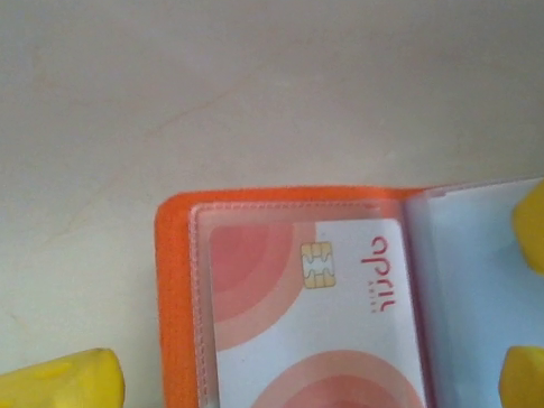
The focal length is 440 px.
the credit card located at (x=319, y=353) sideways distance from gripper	0.2 cm to the right
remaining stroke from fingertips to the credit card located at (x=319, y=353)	1.0 cm
